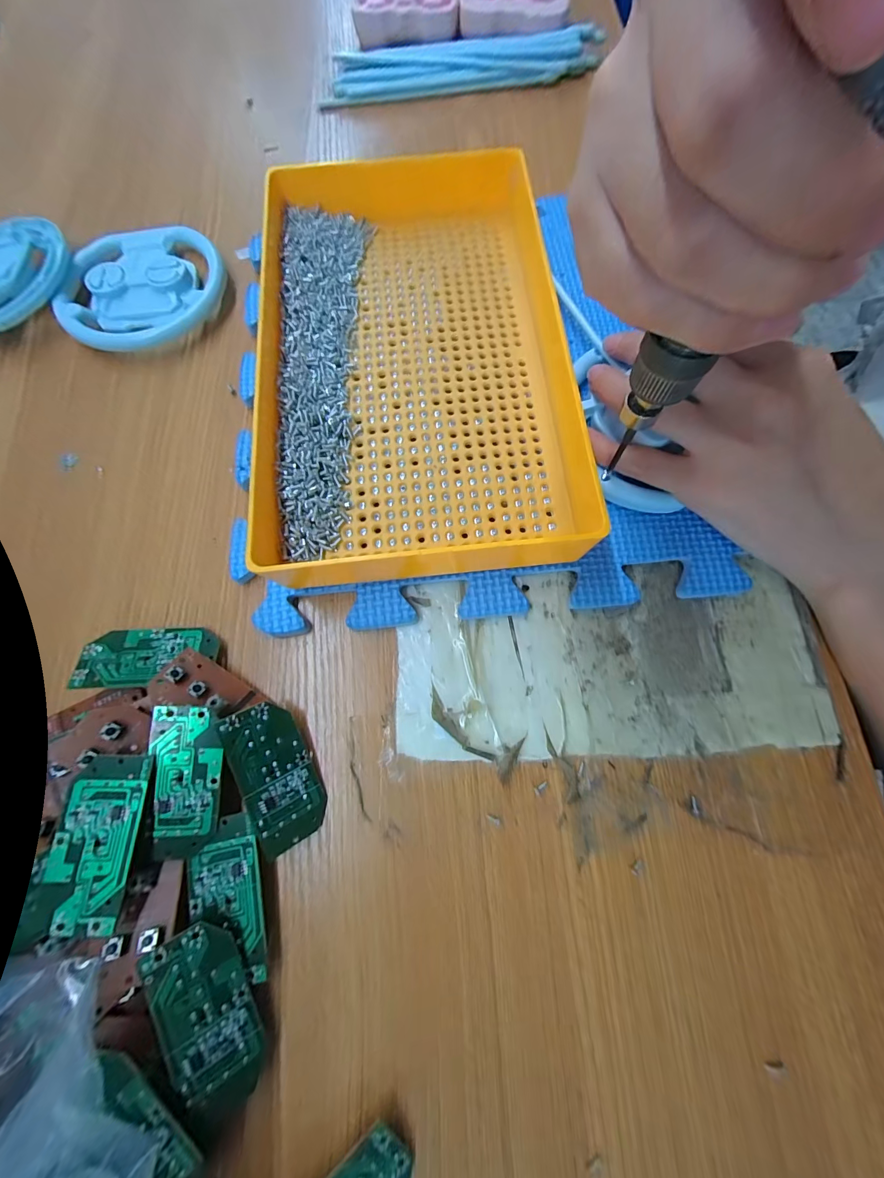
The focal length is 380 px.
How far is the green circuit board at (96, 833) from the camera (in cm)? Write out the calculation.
Endpoints: (115, 756), (69, 939)
Real size ≈ 7.4 cm
Size in the image = sqrt((115 - 69)^2 + (939 - 756)^2) = 189 px
Distance = focal length * real size / size in the image = 380 * 7.4 / 189 = 14.9 cm
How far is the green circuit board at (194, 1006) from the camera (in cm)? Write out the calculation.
Endpoints: (181, 932), (233, 1108)
Real size ≈ 6.8 cm
Size in the image = sqrt((233 - 181)^2 + (1108 - 932)^2) = 184 px
Distance = focal length * real size / size in the image = 380 * 6.8 / 184 = 14.0 cm
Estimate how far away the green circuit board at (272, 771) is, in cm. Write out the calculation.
Endpoints: (248, 707), (302, 841)
Real size ≈ 6.3 cm
Size in the image = sqrt((302 - 248)^2 + (841 - 707)^2) = 144 px
Distance = focal length * real size / size in the image = 380 * 6.3 / 144 = 16.6 cm
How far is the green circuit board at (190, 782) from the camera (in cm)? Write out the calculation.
Endpoints: (185, 706), (185, 858)
Real size ≈ 6.4 cm
Size in the image = 858 - 706 = 152 px
Distance = focal length * real size / size in the image = 380 * 6.4 / 152 = 16.0 cm
